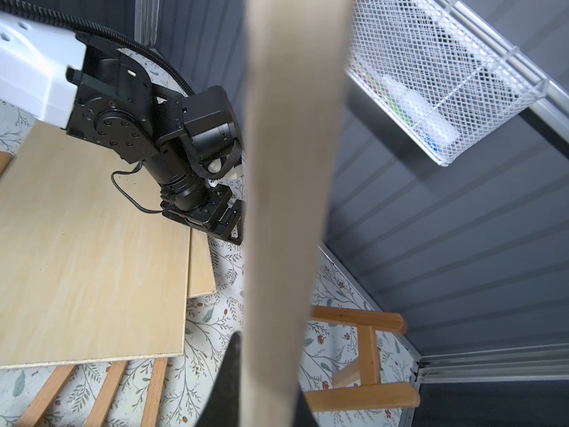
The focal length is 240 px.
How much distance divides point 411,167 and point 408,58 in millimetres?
193

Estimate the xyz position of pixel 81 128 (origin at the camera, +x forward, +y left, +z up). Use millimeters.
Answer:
(182, 170, 66)

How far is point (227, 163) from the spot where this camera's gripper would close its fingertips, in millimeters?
217

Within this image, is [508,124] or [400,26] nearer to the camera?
[400,26]

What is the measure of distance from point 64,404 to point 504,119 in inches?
25.50

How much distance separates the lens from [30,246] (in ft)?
0.964

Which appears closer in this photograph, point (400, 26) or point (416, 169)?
point (400, 26)

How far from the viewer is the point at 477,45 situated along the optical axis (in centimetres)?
31.9

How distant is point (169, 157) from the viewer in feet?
0.828

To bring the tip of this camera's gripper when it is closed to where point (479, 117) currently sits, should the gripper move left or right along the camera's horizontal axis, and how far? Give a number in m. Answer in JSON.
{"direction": "right", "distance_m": 0.251}

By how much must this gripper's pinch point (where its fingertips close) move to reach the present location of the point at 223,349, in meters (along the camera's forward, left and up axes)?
(0.317, 0.098, -0.172)

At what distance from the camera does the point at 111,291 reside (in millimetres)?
314

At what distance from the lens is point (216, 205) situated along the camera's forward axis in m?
0.332

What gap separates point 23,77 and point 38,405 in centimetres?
34.0

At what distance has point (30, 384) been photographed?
0.899ft

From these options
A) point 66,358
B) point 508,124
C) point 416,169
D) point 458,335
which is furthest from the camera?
point 458,335

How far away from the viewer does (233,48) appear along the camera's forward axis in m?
0.581

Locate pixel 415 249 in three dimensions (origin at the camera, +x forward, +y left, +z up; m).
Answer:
(0.540, -0.273, -0.070)

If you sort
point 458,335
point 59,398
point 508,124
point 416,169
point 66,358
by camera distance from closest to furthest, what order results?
point 66,358 < point 59,398 < point 508,124 < point 416,169 < point 458,335

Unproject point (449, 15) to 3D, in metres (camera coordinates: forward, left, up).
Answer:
(0.325, -0.208, 0.235)

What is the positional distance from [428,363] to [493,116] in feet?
1.806

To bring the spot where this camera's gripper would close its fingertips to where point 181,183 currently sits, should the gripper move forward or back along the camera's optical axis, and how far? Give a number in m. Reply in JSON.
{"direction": "forward", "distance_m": 0.187}

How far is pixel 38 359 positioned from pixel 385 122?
612 millimetres

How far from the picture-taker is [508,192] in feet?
1.390

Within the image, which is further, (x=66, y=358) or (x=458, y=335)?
(x=458, y=335)

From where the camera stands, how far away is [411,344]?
2.112 ft

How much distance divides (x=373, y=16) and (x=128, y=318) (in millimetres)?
523
